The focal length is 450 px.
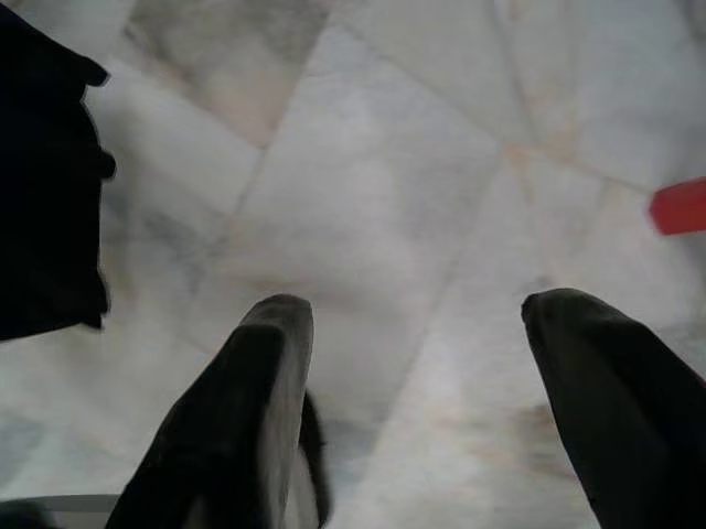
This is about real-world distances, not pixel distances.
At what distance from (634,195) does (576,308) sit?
0.698 m

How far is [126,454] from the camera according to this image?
68.5 centimetres

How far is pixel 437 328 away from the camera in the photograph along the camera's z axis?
2.181ft

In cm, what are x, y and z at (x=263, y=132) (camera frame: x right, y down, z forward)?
(-14.4, -20.4, 71.4)

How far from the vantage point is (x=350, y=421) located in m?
0.662

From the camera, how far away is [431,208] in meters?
0.680

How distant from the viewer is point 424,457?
650 millimetres

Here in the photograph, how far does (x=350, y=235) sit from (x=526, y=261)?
269 mm

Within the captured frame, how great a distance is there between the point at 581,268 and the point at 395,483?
421 millimetres

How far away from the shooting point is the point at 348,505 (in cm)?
64.9

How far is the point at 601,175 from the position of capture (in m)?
0.665

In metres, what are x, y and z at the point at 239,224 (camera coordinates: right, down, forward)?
(-0.178, -0.055, 0.705)

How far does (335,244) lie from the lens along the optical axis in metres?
0.688

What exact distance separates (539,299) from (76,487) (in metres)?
0.838

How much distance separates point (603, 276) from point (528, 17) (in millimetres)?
422

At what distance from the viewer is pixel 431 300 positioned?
0.669 metres

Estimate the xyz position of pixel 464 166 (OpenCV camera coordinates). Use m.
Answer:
(0.174, -0.141, 0.680)

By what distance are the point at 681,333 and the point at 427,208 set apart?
16.18 inches
